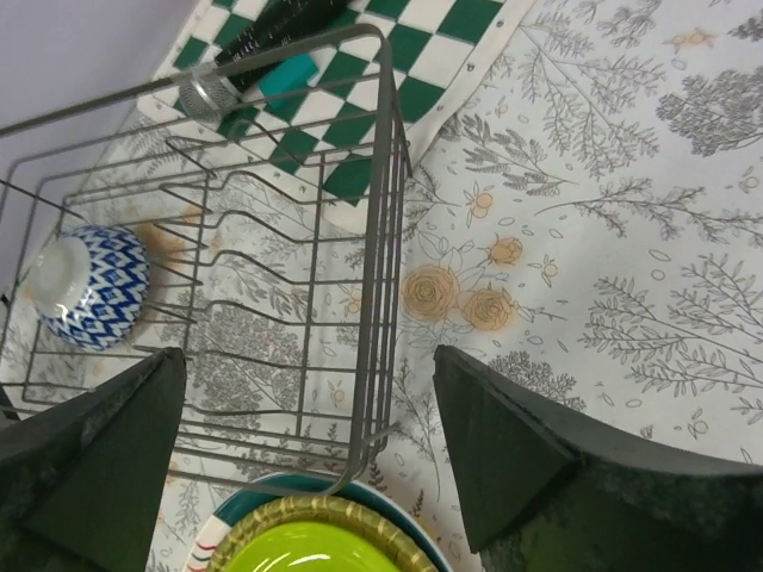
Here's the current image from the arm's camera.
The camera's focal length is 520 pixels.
Question: Does the lime-green plate seen at x=304, y=547 appear to the left or to the right of the bowl seen at x=86, y=283 in the frame?
Answer: Right

Question: Versus the lime-green plate seen at x=304, y=547, is the green-and-white chequered board seen at x=448, y=35 further right or further left in the image?
Answer: Right

Question: Say whether the green-and-white chequered board seen at x=448, y=35 appears up or down from the lime-green plate seen at x=304, y=547 in the image.
Answer: Up

Question: Vertical direction only, in the image: which way is the green-and-white chequered board seen at x=448, y=35 from the bowl seen at x=86, y=283, up or down?
Answer: Up

